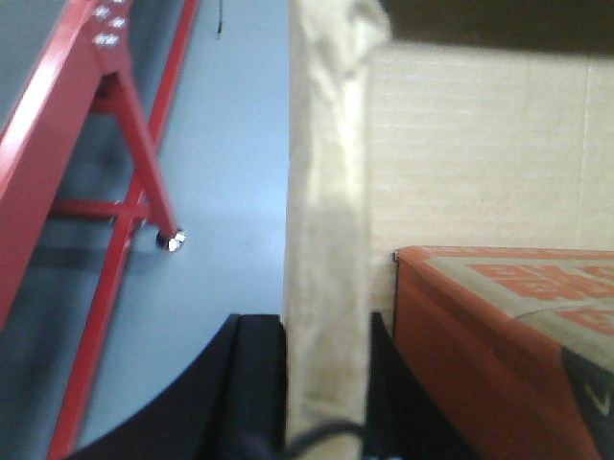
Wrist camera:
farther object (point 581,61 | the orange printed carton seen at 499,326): point 581,61
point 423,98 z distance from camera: 261 mm
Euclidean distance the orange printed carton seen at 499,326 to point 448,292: 35 mm
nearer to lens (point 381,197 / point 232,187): point 381,197
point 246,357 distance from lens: 93 mm
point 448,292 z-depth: 225 mm
